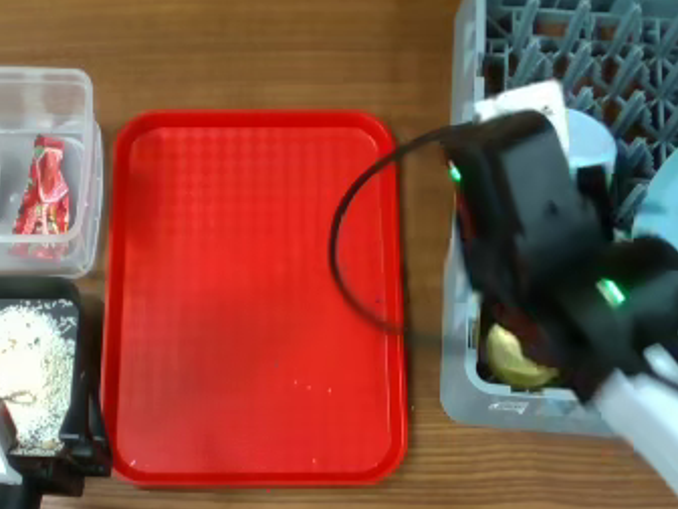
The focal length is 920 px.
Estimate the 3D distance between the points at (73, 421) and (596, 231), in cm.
39.7
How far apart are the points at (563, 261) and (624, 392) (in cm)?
8.8
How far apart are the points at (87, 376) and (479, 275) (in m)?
0.310
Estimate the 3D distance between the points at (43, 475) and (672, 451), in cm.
43.2
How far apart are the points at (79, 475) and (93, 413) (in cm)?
5.0
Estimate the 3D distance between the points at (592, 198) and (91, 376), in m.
0.395
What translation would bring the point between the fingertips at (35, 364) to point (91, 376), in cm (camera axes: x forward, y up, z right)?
-1.8, -0.9, 5.0
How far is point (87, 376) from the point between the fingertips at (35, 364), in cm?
5.5
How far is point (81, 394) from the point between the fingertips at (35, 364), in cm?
6.4
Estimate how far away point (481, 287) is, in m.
0.645
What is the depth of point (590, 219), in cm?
50.1
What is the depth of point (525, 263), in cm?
49.7
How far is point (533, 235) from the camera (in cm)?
49.4
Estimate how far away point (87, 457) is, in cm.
69.7
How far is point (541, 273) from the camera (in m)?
0.501
